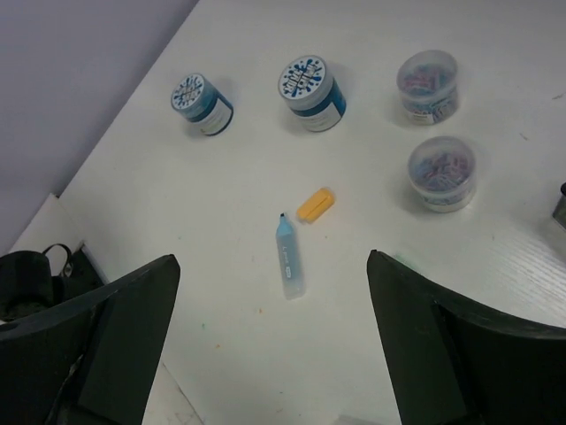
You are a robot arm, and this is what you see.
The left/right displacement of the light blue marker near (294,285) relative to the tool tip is 0.016 m to the right.
